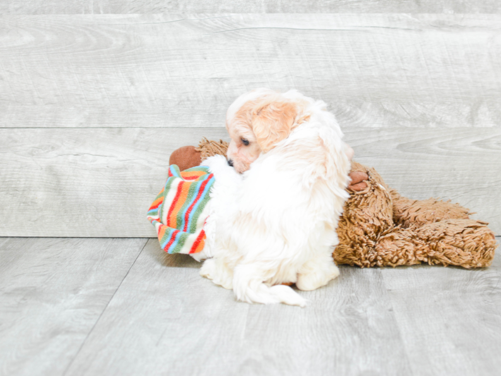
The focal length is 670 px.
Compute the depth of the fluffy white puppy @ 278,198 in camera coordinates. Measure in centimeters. 66.1 centimeters.
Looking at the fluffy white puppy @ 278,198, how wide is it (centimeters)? 12.5 centimeters.
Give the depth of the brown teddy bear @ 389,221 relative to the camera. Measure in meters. 0.749 meters.
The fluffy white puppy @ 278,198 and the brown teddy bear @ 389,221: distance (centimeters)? 15.5 centimeters.
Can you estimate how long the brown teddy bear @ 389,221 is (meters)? 0.376 meters.
